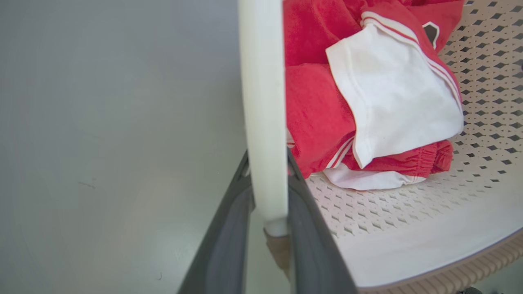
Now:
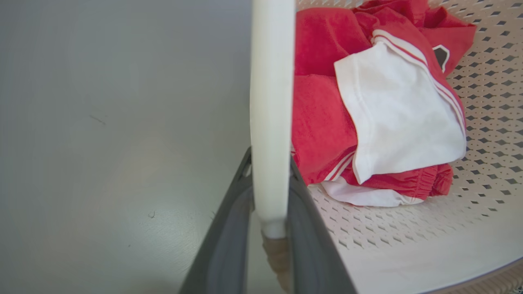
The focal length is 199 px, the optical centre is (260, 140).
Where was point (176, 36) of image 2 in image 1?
[155, 94]
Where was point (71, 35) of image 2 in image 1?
[52, 113]
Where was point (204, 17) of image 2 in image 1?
[180, 70]
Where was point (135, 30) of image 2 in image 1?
[114, 97]
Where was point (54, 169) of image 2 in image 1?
[54, 246]
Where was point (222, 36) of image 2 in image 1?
[201, 86]
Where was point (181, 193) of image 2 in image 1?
[183, 247]
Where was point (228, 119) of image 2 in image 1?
[219, 165]
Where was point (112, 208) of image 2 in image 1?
[116, 275]
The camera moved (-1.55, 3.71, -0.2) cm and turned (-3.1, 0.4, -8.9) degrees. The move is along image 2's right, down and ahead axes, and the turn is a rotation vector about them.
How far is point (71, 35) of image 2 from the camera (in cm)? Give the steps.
In image 1: (52, 113)
Lens distortion: too large to triangulate
Depth ≈ 19.5 cm
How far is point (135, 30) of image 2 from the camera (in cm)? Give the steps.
In image 1: (114, 97)
Lens distortion: small
Without the rotation = (114, 97) rotated by (3.1, -0.4, 8.9) degrees = (119, 63)
Disparity in y = 63 − 30 = 33 px
Pixels from centre = 63 − 140 = -77 px
Depth = (focal length × move down − pixels from centre × move ahead) ÷ disparity = (199 × 3.71 − (-77) × (-0.2)) ÷ 33 = (738.29 − 15.4) ÷ 33 = 722.89 ÷ 33 = 21.9 cm
